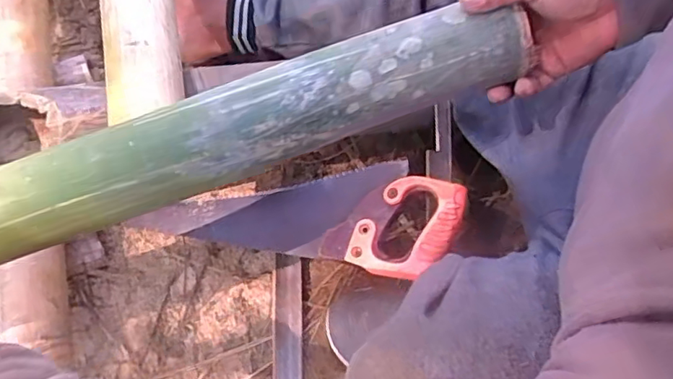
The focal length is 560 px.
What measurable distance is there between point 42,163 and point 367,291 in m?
0.40

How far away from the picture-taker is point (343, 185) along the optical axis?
25.58 inches

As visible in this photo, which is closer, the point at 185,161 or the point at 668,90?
the point at 668,90

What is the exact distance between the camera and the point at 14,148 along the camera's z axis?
2.116ft

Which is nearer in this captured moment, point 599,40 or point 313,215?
point 599,40

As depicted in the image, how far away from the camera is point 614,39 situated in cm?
44.6

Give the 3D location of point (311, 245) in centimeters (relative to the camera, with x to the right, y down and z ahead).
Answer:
(-2.9, 6.5, 65.4)

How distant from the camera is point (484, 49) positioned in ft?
1.45

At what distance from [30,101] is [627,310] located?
0.60 metres

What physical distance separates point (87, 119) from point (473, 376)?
1.612ft

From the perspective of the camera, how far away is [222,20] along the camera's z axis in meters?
0.74

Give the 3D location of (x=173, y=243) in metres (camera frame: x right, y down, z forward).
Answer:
(-0.212, 0.070, 0.732)

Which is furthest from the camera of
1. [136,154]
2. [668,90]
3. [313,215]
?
[313,215]

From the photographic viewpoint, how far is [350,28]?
2.176ft

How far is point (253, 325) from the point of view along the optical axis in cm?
69.7

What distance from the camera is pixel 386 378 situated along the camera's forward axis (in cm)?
29.1

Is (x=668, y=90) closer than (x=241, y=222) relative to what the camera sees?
Yes

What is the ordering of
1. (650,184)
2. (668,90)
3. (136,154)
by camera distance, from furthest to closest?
(136,154)
(668,90)
(650,184)

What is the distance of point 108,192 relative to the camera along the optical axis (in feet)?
1.42

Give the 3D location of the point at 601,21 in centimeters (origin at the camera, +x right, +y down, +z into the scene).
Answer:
(20.8, -13.2, 44.0)

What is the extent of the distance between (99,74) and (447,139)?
523mm

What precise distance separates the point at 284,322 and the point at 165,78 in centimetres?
32.8

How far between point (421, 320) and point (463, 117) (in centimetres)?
36.9
